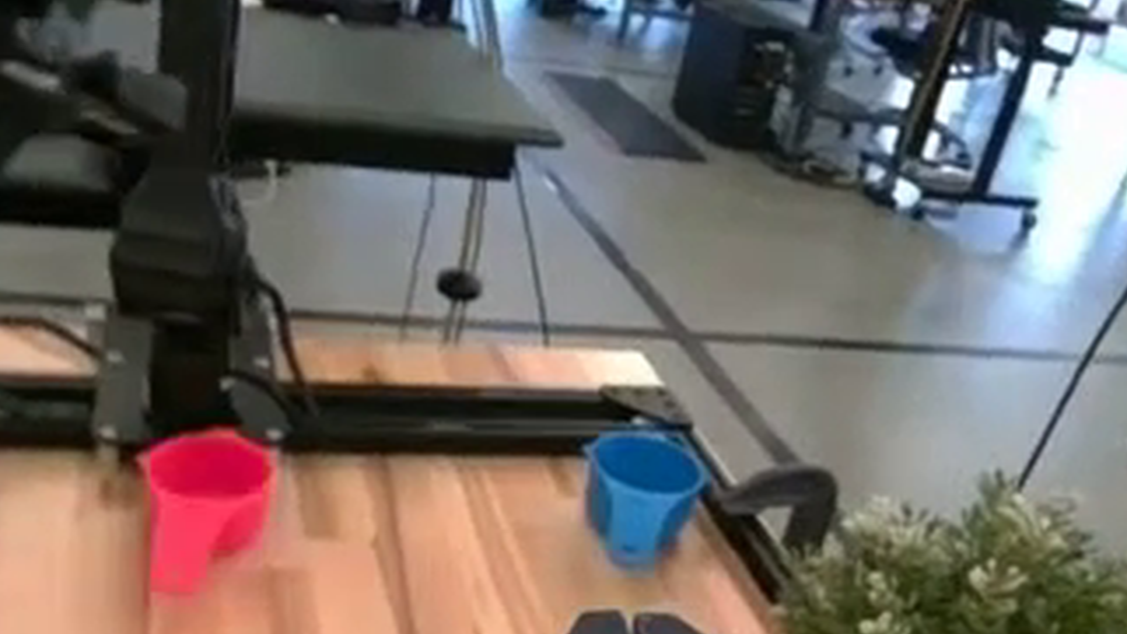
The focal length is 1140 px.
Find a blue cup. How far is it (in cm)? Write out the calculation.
Position in the image: (649, 474)
Edge pixels: (586, 502), (694, 502)
Apparent span = 694 - 586 = 108 px
Actual span: about 7.3 cm
Depth = focal length * actual span / apparent span = 1140 * 7.3 / 108 = 77.1 cm
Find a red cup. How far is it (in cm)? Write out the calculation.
Position in the image: (211, 471)
Edge pixels: (153, 516), (268, 506)
Apparent span = sqrt((268 - 153)^2 + (516 - 506)^2) = 115 px
Actual span: about 6.6 cm
Depth = focal length * actual span / apparent span = 1140 * 6.6 / 115 = 65.4 cm
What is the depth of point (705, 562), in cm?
78.2
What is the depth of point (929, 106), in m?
5.066
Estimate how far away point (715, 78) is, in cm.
555.2
